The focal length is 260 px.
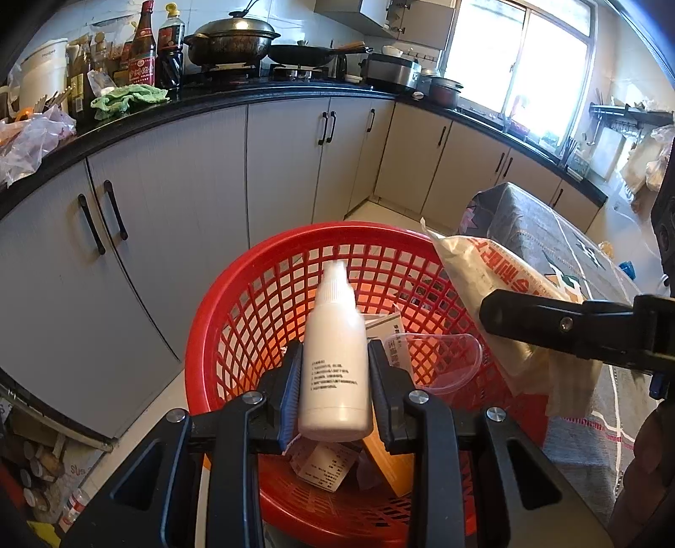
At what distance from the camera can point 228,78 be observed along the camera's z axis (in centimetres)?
57.0

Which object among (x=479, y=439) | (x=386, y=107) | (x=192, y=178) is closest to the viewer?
(x=479, y=439)

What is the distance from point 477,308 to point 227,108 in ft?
1.98

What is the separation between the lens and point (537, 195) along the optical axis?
3.663ft

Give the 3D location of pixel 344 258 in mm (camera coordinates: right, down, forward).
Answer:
(7, -17, 203)

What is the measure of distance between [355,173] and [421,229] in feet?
1.95

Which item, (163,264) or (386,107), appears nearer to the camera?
(163,264)

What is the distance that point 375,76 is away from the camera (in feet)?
3.88

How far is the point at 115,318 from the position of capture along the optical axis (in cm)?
41.9

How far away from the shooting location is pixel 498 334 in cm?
8.8

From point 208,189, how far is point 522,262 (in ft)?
2.04

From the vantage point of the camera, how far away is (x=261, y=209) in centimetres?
76.7

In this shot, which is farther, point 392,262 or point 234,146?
point 234,146

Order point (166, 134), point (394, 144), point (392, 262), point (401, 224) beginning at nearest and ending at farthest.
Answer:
point (392, 262)
point (166, 134)
point (394, 144)
point (401, 224)

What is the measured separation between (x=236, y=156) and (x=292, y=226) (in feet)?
1.49

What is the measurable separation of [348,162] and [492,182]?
0.87 m

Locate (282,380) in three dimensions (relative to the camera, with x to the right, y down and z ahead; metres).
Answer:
(-0.020, 0.037, 0.090)

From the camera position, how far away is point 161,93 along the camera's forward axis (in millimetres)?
358

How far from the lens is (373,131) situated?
1219mm

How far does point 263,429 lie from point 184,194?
563mm

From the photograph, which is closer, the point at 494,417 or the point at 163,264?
the point at 494,417

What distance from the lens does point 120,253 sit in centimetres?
38.2

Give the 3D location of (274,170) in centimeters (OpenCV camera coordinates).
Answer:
(-18.6, -33.4, 72.3)
